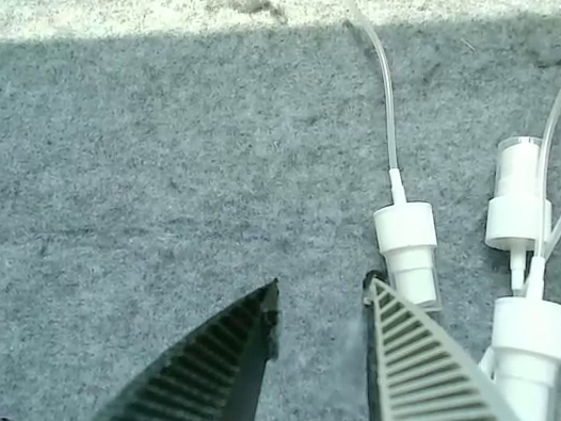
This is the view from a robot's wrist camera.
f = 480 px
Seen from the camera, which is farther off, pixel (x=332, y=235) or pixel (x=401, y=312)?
pixel (x=332, y=235)

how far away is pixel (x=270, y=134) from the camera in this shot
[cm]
22.0 cm

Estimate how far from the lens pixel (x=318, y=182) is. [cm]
21.0 cm

